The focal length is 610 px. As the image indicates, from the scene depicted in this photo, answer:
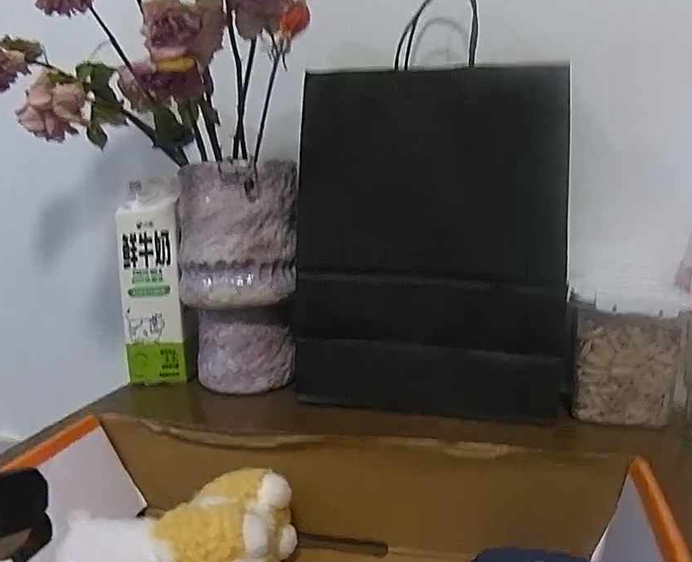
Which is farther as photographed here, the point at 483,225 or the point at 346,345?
the point at 346,345

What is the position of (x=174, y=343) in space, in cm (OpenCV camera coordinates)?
(-19.4, 6.5, 67.1)

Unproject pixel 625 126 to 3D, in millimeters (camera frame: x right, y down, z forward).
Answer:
(282, -175, 580)

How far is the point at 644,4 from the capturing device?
554mm

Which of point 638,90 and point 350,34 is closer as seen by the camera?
point 638,90

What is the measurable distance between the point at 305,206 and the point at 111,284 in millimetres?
365

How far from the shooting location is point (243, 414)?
1.879 ft

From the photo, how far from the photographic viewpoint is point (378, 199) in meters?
0.562

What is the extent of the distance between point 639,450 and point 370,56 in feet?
1.601

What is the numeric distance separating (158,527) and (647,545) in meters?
0.225

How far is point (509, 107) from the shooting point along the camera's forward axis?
507mm

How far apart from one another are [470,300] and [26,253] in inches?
26.72

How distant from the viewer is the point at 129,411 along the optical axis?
594 millimetres

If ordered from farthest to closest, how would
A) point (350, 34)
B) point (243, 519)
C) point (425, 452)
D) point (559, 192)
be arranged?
point (350, 34) > point (559, 192) > point (425, 452) > point (243, 519)

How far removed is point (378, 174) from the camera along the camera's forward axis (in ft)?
1.839

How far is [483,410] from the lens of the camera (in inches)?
21.30

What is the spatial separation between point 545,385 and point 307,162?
30.2 cm

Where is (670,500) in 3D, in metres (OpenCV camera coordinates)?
(0.232, 0.147, 0.371)

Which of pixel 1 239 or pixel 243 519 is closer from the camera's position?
pixel 243 519

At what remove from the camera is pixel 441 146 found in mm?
537

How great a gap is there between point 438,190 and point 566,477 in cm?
30.9

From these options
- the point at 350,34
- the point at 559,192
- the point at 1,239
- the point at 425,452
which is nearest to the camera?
the point at 425,452

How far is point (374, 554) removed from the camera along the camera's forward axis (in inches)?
12.63
